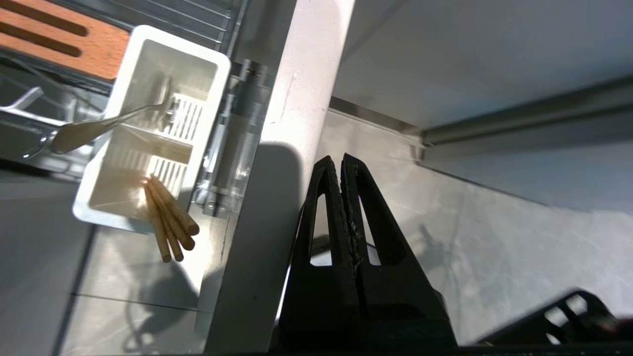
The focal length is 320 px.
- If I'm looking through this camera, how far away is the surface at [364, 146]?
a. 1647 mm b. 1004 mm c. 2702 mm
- b.
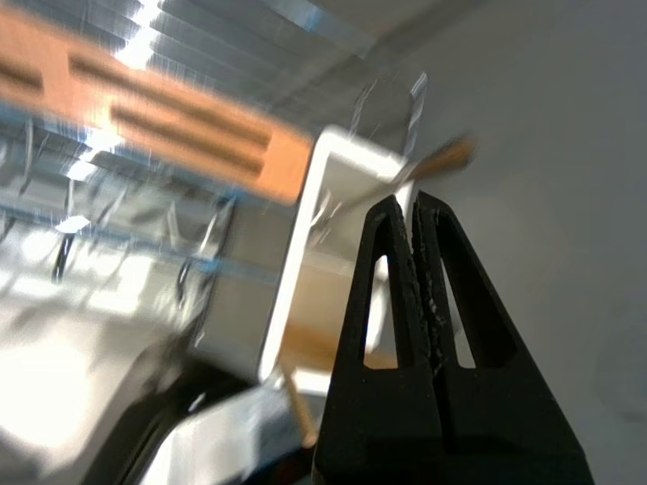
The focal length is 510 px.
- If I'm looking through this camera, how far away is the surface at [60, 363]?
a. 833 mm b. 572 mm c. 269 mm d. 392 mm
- a.
